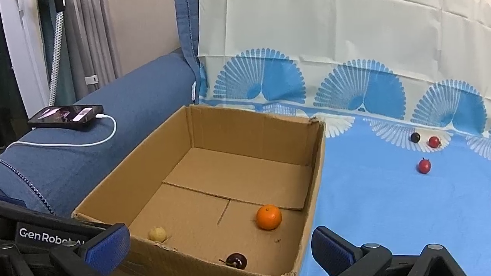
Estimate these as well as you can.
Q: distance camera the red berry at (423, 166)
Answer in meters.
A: 0.525 meters
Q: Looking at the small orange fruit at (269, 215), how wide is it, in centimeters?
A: 3.9 centimeters
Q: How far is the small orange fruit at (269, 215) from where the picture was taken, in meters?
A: 0.420 meters
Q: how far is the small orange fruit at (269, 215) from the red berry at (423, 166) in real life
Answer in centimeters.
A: 39.7 centimeters
